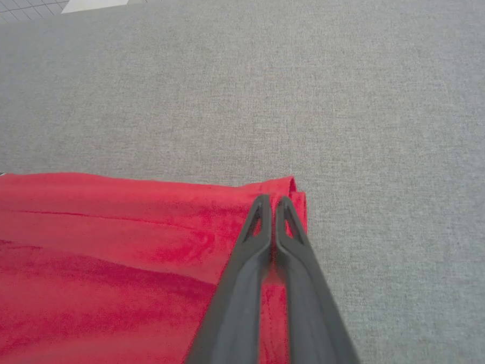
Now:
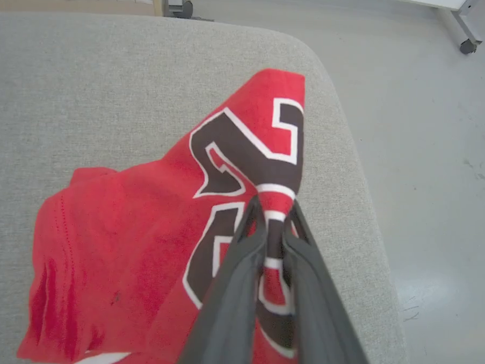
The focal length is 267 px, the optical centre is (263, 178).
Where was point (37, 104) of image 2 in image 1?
[234, 68]
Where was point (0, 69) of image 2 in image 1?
[197, 38]
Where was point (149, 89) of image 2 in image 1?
[343, 48]
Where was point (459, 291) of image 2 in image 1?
out of view
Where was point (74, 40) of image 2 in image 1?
[259, 9]
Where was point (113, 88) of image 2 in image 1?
[305, 50]
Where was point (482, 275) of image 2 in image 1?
out of view
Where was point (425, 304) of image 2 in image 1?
out of view
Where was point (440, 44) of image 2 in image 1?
out of view
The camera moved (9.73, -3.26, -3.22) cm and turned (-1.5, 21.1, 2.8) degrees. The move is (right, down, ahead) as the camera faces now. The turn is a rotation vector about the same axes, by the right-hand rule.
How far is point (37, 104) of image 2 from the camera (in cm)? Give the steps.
Match in image 1: (234, 68)
Lens distortion: too large to triangulate
Depth ~ 24.4 cm
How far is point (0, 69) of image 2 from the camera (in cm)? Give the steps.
Match in image 1: (197, 38)
Lens distortion: too large to triangulate
Depth ~ 25.1 cm
